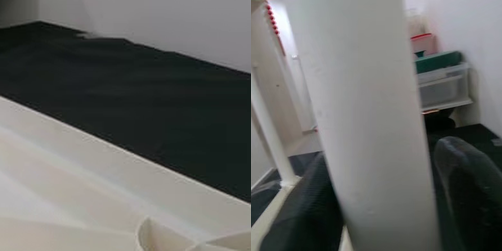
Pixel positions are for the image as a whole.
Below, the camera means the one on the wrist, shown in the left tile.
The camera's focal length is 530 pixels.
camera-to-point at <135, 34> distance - 33.4 inches
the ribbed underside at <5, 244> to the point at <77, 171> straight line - 3.7 inches
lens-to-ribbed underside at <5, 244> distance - 12.6 inches
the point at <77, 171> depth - 15.7 inches
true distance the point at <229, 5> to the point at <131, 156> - 16.2 inches
